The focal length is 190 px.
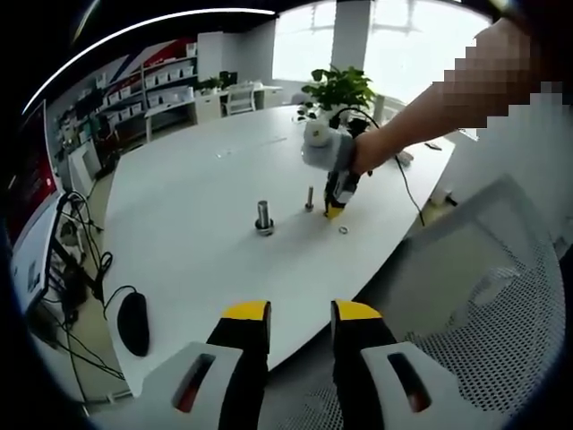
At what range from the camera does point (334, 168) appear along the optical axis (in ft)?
0.926

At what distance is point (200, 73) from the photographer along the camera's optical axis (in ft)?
11.943

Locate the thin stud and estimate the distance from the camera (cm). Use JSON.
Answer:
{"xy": [310, 199], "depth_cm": 39.6}

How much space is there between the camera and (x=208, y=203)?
41.2 cm

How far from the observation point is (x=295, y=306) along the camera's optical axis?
257mm

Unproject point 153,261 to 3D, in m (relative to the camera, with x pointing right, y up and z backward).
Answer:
(-0.278, -0.086, -0.283)

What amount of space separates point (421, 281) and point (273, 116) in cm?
111.6

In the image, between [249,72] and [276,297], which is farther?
[249,72]

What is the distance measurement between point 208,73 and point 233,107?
2600 mm

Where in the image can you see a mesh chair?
(483, 296)

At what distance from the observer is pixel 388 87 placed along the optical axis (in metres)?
1.781

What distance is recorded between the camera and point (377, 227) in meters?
0.387

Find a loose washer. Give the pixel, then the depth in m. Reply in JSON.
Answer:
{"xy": [344, 230], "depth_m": 0.375}

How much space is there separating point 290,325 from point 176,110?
529.2 centimetres

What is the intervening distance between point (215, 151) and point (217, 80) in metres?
3.519

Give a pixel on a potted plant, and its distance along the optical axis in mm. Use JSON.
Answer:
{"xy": [338, 90], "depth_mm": 823}

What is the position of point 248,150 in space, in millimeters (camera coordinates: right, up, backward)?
(-171, 239, -634)

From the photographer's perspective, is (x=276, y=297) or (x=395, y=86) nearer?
(x=276, y=297)

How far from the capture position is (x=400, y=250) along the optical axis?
0.351 meters

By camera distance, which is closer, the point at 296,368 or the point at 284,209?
the point at 296,368

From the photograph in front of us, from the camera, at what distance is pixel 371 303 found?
0.905 feet

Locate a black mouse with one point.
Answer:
(134, 324)
